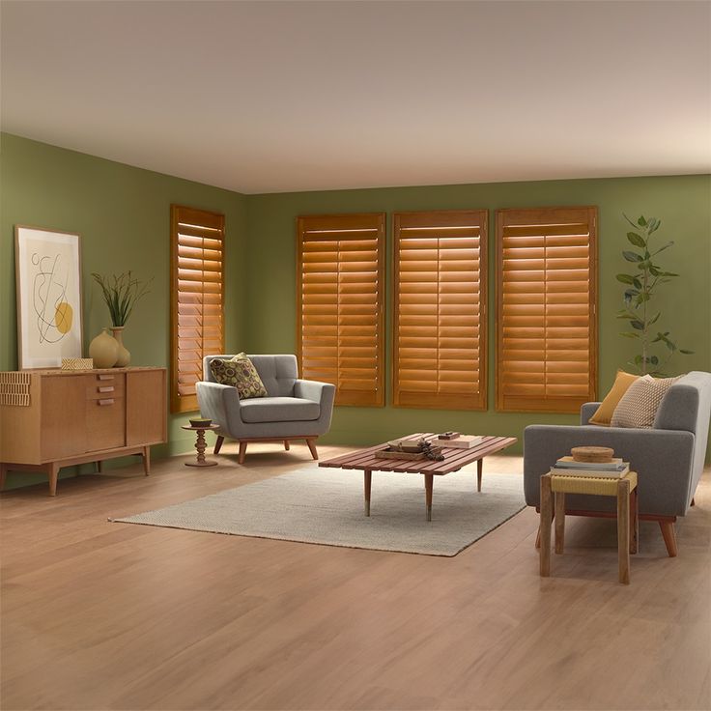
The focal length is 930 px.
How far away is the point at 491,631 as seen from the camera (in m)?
3.38

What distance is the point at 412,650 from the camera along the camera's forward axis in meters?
3.18

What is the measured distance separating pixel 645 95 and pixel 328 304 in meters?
4.37

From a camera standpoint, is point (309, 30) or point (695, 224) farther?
point (695, 224)

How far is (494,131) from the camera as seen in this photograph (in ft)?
21.1

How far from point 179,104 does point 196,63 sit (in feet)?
3.06

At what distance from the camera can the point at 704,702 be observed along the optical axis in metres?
2.72

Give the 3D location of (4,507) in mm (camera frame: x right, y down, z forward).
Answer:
(-2187, 947, 5801)

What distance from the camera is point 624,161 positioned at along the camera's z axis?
7.51 metres

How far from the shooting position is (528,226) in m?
8.49

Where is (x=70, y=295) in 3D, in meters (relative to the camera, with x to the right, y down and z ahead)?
(-2.13, -0.45, 6.95)

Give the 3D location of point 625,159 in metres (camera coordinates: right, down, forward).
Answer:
(2.15, -1.56, 7.42)

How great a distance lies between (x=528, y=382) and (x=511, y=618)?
5.15 metres

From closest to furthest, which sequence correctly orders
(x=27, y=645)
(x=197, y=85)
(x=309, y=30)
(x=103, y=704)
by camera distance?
(x=103, y=704), (x=27, y=645), (x=309, y=30), (x=197, y=85)

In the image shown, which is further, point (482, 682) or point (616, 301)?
point (616, 301)

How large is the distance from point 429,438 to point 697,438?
191 centimetres

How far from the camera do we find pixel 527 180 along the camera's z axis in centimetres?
847

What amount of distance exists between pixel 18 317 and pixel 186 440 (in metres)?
2.36

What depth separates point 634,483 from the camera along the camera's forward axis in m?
4.23

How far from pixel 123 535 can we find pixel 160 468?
2521mm

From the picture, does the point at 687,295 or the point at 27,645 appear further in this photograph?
the point at 687,295

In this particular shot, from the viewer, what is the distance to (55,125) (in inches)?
244

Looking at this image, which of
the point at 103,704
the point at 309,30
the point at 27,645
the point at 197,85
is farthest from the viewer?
the point at 197,85
